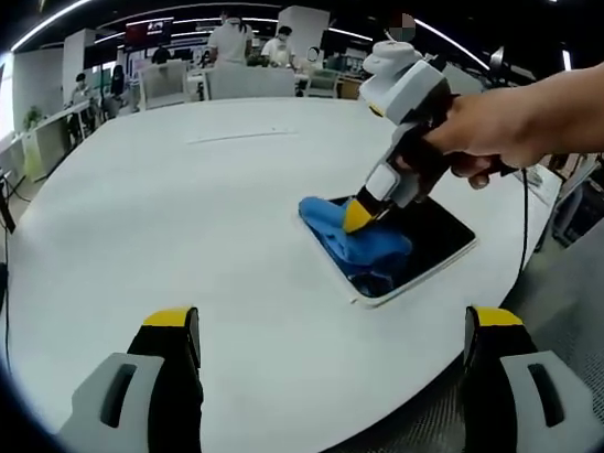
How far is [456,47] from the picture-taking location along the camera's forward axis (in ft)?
8.985

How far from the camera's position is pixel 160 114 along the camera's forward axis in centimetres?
84.1

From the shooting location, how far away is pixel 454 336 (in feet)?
0.573

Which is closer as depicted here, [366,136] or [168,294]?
[168,294]

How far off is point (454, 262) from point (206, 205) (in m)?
0.349

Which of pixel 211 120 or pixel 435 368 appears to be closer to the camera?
pixel 435 368

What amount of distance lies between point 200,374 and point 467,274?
0.312 metres

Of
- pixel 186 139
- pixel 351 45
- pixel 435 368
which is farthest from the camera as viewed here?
pixel 351 45

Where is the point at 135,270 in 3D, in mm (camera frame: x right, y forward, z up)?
(-196, 216, -50)

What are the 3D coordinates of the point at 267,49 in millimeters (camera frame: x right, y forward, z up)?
(-672, 2991, 2889)

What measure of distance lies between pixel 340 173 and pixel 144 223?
33.7 cm

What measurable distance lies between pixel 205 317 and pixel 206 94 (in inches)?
47.62

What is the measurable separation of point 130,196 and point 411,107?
42.8cm

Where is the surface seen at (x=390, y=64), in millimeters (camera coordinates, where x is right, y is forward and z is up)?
(68, 147, 133)

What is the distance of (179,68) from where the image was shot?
1.471m

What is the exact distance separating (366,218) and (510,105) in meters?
0.166

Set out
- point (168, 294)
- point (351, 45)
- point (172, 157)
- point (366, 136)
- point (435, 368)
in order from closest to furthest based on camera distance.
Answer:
point (435, 368) → point (168, 294) → point (172, 157) → point (366, 136) → point (351, 45)

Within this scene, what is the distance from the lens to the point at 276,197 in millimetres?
339

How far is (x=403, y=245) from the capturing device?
23.0cm

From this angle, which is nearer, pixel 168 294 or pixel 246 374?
pixel 246 374

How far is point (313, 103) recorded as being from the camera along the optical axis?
103.9 centimetres

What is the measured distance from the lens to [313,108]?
903 mm

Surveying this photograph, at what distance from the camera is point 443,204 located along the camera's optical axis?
1.190 ft
